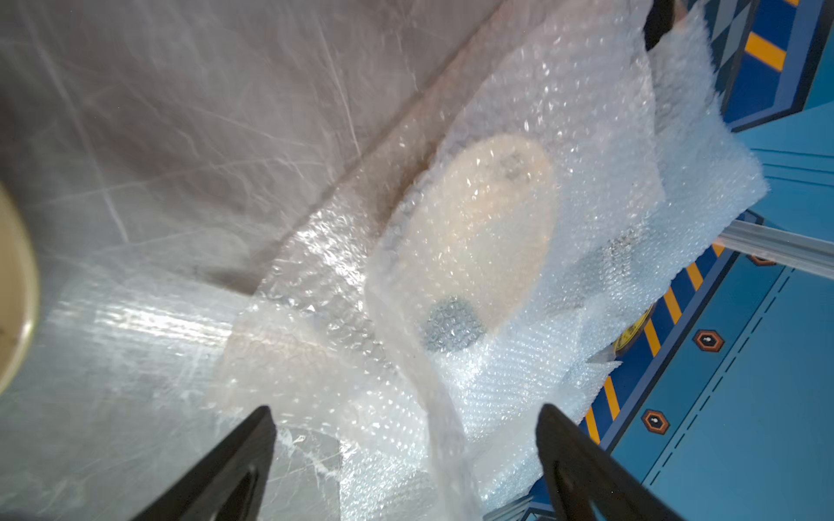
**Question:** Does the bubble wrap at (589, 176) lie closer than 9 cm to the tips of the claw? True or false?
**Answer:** False.

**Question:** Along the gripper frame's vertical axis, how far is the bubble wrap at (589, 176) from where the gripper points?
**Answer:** 3.5 cm up.

